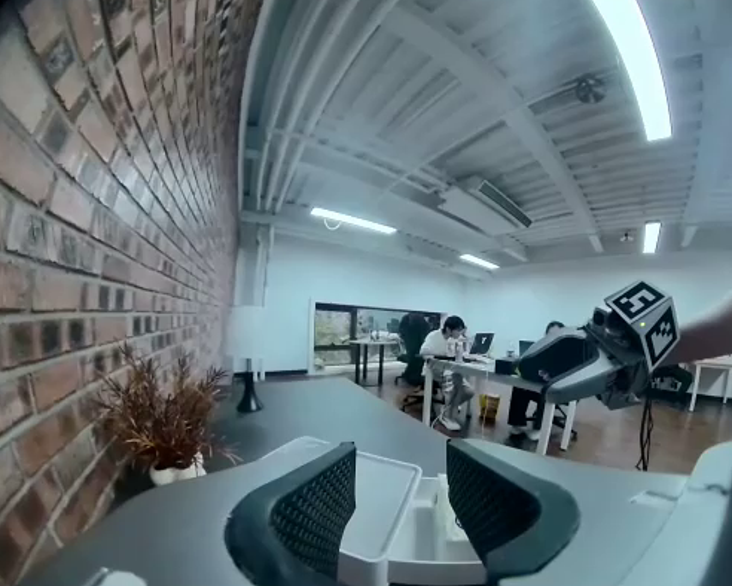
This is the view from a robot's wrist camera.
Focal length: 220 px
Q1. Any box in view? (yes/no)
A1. yes

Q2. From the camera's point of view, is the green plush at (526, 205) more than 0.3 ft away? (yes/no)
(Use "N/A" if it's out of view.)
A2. N/A

